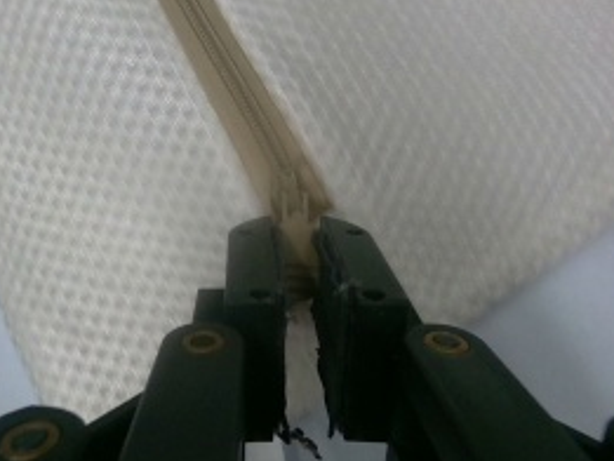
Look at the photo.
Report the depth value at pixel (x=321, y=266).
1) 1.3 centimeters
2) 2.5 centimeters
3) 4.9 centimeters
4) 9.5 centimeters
4) 9.5 centimeters
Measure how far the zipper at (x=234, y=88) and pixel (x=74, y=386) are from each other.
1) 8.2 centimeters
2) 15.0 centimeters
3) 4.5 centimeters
1) 8.2 centimeters
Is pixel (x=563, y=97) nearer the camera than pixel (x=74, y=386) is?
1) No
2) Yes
1) No
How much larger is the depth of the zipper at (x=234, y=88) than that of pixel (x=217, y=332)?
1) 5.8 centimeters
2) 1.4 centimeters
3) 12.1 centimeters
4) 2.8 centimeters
1) 5.8 centimeters
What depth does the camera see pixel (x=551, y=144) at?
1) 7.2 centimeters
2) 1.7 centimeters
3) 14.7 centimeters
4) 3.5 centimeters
3) 14.7 centimeters
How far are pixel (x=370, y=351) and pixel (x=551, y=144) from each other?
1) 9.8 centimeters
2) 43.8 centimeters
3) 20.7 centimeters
1) 9.8 centimeters
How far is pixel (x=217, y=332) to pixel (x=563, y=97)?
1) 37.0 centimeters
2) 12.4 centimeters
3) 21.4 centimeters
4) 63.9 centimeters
2) 12.4 centimeters
